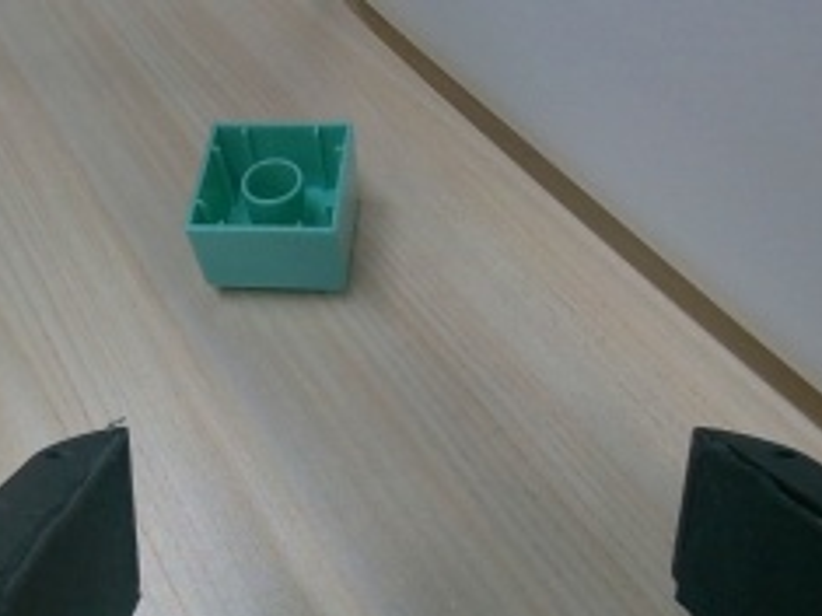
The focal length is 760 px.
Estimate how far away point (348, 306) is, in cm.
16.9
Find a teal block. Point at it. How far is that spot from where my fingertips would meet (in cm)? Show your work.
Where the fingertips would meet: at (398, 463), depth ≈ 11.2 cm
Teal block: at (271, 222), depth ≈ 16.2 cm
Forward = object depth - fingertip depth = 16.2 - 11.2 = 5.0 cm
Right of the fingertips ≈ -2.3 cm
Down from the fingertips ≈ -4.9 cm
Straight-line distance = √(forward² + right² + down²) = √(5.0² + (-2.3)² + (-4.9)²) = 7.4 cm
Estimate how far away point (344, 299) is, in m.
0.170
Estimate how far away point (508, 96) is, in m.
0.170
